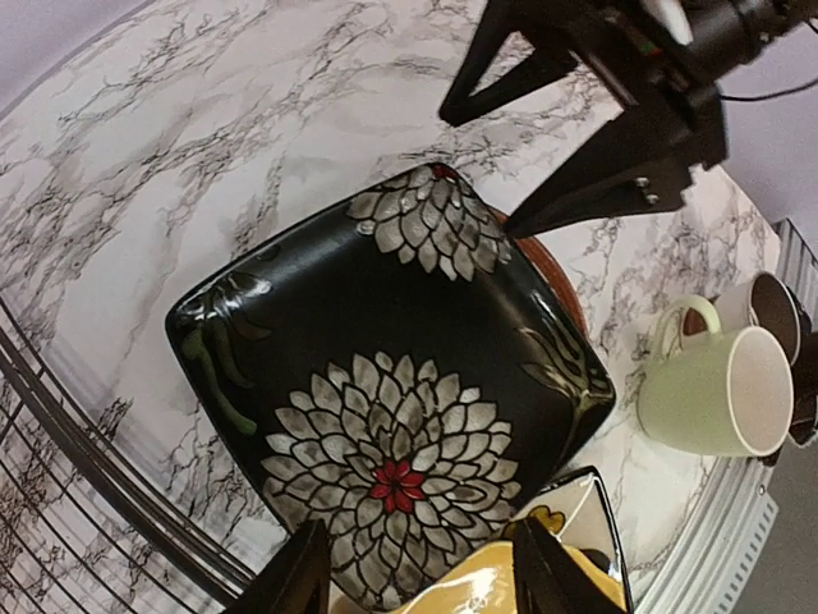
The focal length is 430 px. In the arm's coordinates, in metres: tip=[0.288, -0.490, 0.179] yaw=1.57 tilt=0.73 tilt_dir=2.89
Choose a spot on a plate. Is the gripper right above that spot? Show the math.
Plate: at (385, 363)
Spot straight below the gripper: (371, 488)
Offset right in the picture ~ 0.008 m
Offset up in the picture ~ 0.066 m
Picture right, in the arm's axes = (cos(yaw), sin(yaw)) = (cos(1.57), sin(1.57)) = (0.001, 1.000)
Picture up, in the arm's axes = (-sin(yaw), cos(yaw)) = (-1.000, 0.001)
Move = offset right * picture right + offset up * picture up = 0.008 * (0.001, 1.000) + 0.066 * (-1.000, 0.001) = (-0.066, 0.008) m
Goal = tip + move = (0.288, -0.490) + (-0.066, 0.008) = (0.222, -0.482) m
Length of the move = sqrt((-0.066)**2 + 0.008**2) = 0.066 m
Lined up (within 0.02 m)? 0.066 >= 0.02, so no
